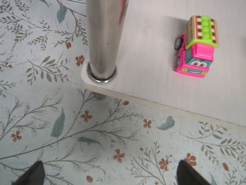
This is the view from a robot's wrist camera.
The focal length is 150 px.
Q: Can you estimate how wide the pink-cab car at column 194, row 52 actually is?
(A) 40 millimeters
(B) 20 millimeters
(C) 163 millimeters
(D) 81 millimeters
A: A
